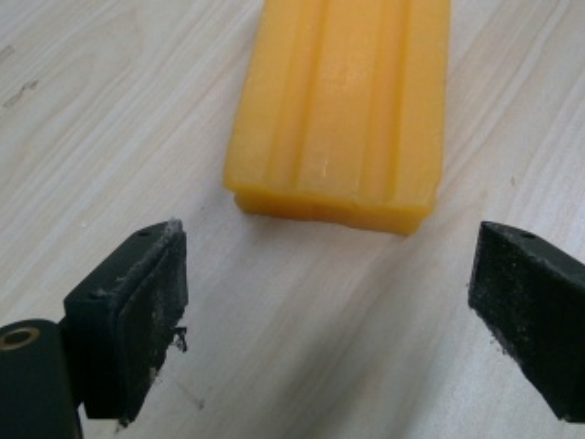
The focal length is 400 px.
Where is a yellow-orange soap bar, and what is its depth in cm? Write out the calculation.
Pixel: (335, 149)
Endpoints: (241, 107), (443, 118)
Span in pixels = √((443 − 241)² + (118 − 107)²) = 202 px
True span ≈ 6.8 cm
Depth = focal length × true span ÷ span in pixels = 400 × 6.8 ÷ 202 = 13.5 cm
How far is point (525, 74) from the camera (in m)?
0.170
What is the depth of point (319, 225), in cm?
15.3
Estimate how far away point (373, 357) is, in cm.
13.7
